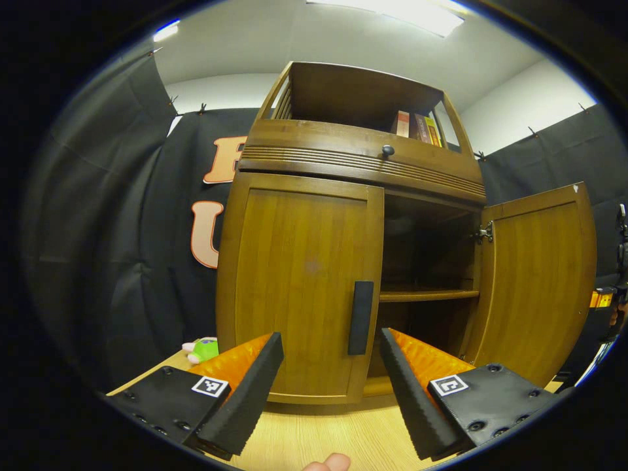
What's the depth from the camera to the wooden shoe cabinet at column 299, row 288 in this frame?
33 centimeters
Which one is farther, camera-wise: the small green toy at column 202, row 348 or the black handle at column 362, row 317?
the small green toy
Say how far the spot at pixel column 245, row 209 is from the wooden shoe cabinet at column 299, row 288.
17 centimeters
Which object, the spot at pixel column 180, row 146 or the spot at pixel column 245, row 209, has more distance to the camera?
the spot at pixel column 180, row 146
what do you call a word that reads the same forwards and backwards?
it's called a palindrome.
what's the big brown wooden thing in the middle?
it's a wooden cabinet with doors and an open shelf on top.
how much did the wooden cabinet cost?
can't tell from the photo
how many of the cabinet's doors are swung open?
one of the doors is swung open.
